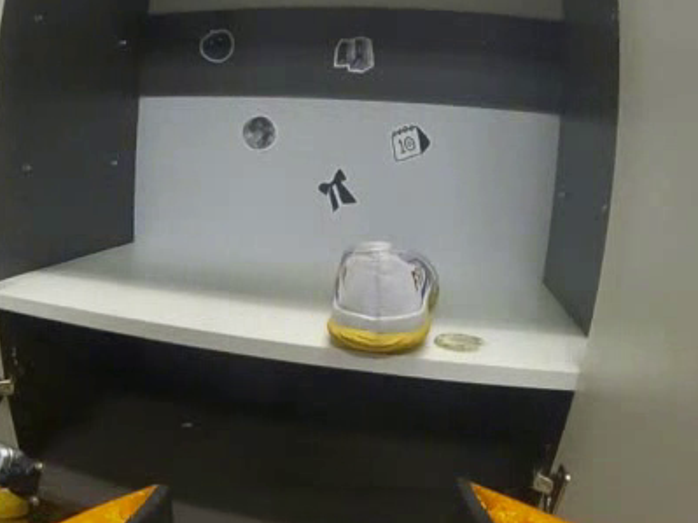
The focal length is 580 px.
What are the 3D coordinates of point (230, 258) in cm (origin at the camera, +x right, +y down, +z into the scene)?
(-13.4, -0.4, 62.2)

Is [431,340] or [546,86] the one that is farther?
[546,86]

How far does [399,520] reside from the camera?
18.41 inches

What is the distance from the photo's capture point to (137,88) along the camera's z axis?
0.616 metres

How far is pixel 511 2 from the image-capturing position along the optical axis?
1.767 feet

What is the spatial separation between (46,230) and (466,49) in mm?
486

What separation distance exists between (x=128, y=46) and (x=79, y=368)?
424 millimetres

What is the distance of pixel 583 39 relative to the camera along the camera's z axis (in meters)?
0.447

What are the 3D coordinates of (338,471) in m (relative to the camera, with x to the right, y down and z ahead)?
(-0.008, 0.242, 0.535)

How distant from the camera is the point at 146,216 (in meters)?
0.657

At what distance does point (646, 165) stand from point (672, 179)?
0.034m

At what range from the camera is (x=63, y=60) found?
0.469 metres

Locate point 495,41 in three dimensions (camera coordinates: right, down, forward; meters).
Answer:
(0.162, -0.270, 0.552)

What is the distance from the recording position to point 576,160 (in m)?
0.476

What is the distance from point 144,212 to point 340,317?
396 mm

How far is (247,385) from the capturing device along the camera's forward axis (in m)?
0.660

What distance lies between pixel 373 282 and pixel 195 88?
16.08 inches

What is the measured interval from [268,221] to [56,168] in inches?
9.71

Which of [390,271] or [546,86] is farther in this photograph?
[546,86]

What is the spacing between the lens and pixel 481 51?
1.828 ft
